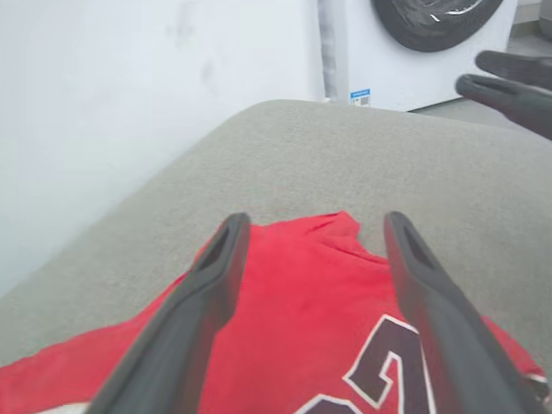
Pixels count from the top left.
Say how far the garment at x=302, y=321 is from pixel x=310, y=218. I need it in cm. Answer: Approximately 10.8 cm.
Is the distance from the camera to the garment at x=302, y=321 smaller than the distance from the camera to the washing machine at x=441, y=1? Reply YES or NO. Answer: YES.
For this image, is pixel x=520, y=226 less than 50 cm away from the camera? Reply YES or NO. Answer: YES.
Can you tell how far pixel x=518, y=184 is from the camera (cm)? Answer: I'd estimate 34.1 cm.
